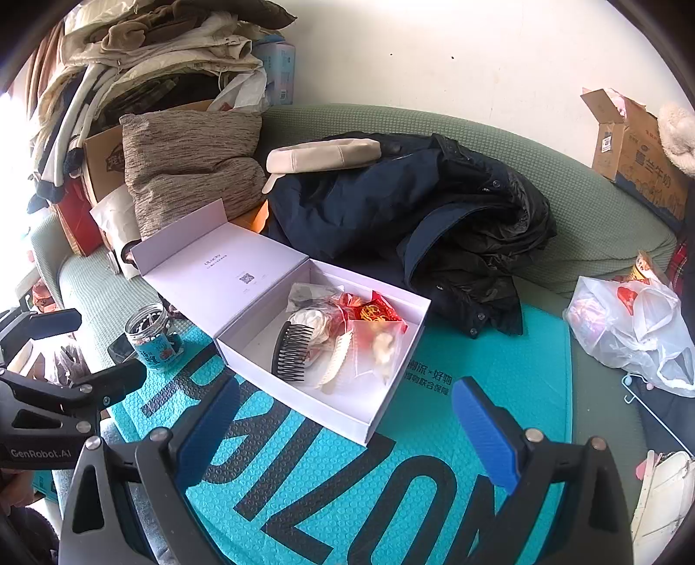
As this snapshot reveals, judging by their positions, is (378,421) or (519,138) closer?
(378,421)

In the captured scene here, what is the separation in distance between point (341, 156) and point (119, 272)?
0.64 m

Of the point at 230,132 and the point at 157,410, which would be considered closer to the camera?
the point at 157,410

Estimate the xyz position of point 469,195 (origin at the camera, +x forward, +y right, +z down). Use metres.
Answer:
(0.380, 0.203, -0.171)

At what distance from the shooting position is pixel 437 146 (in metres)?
0.36

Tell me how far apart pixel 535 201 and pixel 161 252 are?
654 millimetres

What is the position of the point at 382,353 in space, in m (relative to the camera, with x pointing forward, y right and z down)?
(0.349, 0.048, 0.072)

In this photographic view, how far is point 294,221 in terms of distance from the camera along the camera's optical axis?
0.43 meters

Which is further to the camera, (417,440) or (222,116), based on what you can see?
(222,116)

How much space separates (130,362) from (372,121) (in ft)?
2.18

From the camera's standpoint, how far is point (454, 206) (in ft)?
1.19

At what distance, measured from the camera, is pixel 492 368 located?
0.36 meters

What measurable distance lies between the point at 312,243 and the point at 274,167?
171 mm

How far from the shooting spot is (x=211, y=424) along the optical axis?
75 millimetres

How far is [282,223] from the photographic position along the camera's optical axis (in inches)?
17.91

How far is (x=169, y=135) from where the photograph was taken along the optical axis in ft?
1.25

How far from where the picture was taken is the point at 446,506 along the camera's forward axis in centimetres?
21.8

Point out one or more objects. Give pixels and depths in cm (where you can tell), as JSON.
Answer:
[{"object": "plastic bag", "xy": [630, 322]}, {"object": "white comb", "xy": [337, 361], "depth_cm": 35.1}, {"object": "dark jacket", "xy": [413, 213], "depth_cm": 39.6}, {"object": "jar", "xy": [152, 333], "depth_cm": 30.1}, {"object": "teal mat", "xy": [491, 361], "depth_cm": 37.3}, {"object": "white box", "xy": [319, 404], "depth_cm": 26.6}]
